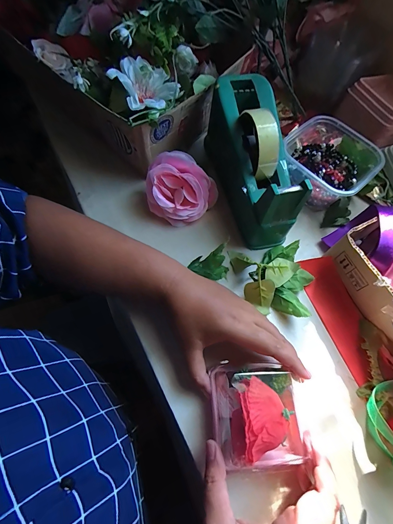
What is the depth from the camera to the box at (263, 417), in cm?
25.6
